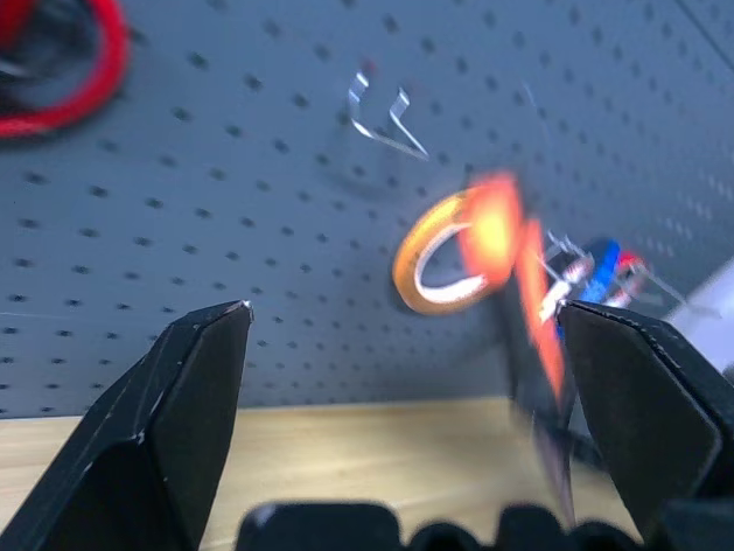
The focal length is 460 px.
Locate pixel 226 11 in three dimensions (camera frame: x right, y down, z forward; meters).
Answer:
(-0.056, -0.106, 0.183)

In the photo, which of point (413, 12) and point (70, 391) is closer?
point (413, 12)

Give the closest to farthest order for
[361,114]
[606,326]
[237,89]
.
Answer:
[606,326] < [237,89] < [361,114]

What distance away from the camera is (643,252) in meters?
0.438

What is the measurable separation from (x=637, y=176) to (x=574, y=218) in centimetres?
5.8

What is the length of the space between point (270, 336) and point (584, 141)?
25.5cm

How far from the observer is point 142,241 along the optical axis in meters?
0.238

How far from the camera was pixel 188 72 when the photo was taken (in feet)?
0.627

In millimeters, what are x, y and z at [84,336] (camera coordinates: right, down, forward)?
(-164, 36, 266)

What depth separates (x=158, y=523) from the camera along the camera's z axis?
0.066 metres

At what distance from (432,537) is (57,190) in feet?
0.718

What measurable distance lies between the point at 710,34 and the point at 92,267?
39.2cm

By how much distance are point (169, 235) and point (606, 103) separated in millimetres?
278

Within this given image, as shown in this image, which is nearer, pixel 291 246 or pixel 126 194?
pixel 126 194

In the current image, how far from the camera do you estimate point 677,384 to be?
0.228ft

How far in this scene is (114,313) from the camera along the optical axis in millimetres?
262

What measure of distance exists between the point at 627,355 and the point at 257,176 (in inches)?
7.71

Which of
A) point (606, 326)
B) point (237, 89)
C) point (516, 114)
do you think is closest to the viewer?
point (606, 326)

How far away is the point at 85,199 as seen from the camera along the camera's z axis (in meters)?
0.210

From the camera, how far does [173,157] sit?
0.212 metres

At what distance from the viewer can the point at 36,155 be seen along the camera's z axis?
7.47 inches

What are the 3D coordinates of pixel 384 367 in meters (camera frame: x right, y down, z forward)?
(0.016, 0.082, 0.410)

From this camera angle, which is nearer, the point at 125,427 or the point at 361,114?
the point at 125,427
